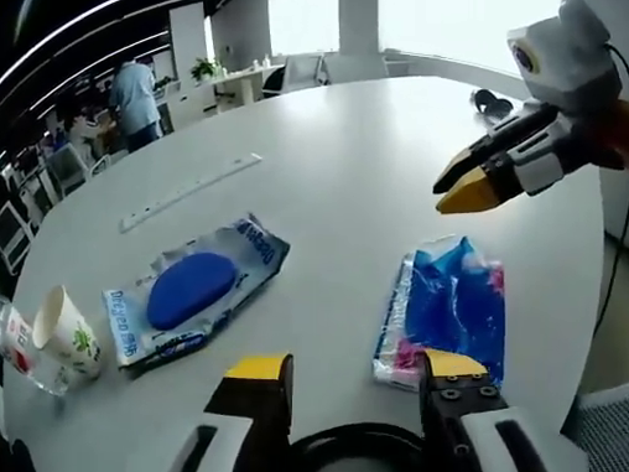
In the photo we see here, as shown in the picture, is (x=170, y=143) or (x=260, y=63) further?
(x=260, y=63)

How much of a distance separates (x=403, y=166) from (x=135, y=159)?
796 millimetres

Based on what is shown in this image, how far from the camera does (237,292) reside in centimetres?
23.9

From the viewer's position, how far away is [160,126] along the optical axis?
2.352m

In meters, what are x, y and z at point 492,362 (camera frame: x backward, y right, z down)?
(-0.153, 0.136, 0.100)

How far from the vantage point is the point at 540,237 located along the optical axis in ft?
0.821

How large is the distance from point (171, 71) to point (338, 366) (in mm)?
6103

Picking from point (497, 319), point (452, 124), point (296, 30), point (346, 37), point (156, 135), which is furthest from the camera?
point (296, 30)

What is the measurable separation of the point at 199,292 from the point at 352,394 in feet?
0.556

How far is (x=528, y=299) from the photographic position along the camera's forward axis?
0.192m

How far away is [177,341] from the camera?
0.661 ft

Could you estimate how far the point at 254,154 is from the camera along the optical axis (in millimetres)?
508

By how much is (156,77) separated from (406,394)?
615.0 centimetres

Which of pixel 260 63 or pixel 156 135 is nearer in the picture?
pixel 156 135

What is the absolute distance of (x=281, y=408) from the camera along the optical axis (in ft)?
0.239

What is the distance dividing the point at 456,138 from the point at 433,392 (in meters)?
0.584

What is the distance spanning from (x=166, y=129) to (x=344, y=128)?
2765 mm

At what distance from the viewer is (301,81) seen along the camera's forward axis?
6.980ft

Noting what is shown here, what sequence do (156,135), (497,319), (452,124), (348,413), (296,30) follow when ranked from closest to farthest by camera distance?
(348,413), (497,319), (452,124), (156,135), (296,30)

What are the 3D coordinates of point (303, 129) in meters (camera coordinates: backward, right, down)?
(-0.591, -0.030, -0.253)

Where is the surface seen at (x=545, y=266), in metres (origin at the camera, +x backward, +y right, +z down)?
(-0.216, 0.266, 0.034)

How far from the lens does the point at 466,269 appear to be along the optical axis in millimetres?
205

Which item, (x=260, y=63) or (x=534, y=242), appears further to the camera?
(x=260, y=63)
